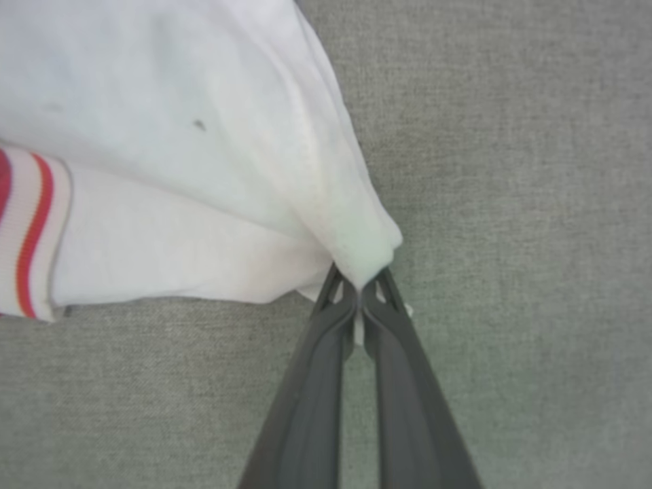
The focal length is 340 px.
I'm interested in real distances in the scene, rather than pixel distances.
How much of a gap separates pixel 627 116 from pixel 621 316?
0.072 m

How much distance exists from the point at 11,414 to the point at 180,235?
86 millimetres

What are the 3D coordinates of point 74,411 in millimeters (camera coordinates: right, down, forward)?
(-83, 55, 113)

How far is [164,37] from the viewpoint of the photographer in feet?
0.318

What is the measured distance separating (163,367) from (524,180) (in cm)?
13.4

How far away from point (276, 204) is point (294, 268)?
20 mm

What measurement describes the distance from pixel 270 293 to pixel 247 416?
0.045 m

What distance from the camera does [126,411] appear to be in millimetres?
113

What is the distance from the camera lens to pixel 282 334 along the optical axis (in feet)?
0.361

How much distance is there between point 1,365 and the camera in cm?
11.0

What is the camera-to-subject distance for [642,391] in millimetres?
114

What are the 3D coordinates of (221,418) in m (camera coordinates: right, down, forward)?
(-0.035, 0.058, 0.114)

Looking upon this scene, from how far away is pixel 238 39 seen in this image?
9.5cm

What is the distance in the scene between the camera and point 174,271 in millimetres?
104

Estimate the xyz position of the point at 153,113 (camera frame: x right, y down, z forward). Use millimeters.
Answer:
(-49, -38, 98)

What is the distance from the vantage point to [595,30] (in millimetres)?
102

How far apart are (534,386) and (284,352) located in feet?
0.296

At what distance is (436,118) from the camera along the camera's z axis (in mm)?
103
